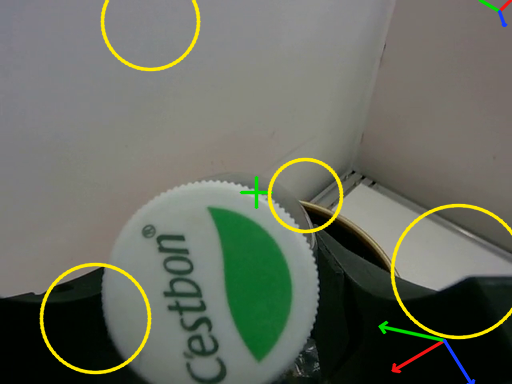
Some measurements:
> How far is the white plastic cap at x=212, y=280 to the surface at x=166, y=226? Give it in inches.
About 0.6 inches apart.
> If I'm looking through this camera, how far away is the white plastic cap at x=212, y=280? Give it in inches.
The depth is 2.6 inches.
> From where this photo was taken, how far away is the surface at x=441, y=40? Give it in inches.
Estimated at 22.9 inches.
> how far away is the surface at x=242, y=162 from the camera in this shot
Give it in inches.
That's 19.5 inches.
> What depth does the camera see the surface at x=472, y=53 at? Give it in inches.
The surface at x=472, y=53 sits about 22.2 inches away.
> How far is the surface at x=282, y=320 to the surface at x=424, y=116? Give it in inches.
About 28.8 inches apart.
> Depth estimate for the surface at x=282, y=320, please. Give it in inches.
Its depth is about 2.6 inches.
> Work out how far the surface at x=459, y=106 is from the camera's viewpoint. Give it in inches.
Maybe 24.4 inches.
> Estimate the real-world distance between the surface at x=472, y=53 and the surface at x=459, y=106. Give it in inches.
4.0 inches
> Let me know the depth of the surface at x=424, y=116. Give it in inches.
Looks like 26.6 inches.
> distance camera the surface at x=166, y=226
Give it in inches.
2.6 inches, roughly.
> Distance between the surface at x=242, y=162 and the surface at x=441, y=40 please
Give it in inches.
Somewhere around 17.6 inches.
